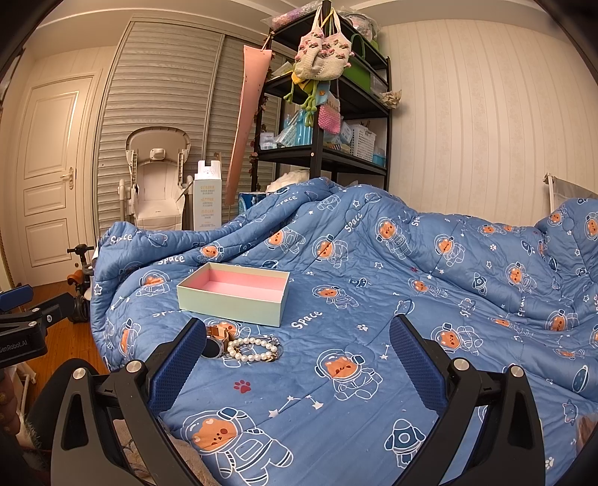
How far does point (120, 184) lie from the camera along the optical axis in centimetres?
109.1

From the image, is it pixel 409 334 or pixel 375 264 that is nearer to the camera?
pixel 409 334

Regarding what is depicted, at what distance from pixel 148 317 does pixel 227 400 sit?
232mm

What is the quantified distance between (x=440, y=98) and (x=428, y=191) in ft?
2.226

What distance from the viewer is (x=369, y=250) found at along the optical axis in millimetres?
657

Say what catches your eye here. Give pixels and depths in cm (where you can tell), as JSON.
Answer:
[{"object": "watch", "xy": [216, 342], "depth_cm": 29.3}, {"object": "black shelf rack", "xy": [317, 153], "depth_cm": 94.1}, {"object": "quilt", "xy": [411, 299], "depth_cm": 46.6}, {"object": "pearl bracelet", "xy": [254, 349]}]

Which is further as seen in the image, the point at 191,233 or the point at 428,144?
the point at 428,144

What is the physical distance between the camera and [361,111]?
1.406 m

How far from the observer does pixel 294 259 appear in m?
0.662

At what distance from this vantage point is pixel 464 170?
109.4 cm

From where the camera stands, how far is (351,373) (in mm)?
287

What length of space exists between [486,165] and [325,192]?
3.567 ft

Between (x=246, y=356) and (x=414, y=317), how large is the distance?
333 mm

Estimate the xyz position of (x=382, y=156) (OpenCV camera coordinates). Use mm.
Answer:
(591, -671, 1441)

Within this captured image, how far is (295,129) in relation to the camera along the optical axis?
1.125 m

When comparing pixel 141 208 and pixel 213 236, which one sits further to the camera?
pixel 141 208

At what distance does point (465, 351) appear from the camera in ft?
0.980

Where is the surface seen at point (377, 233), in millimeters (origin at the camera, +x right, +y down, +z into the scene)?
(233, -56, 653)
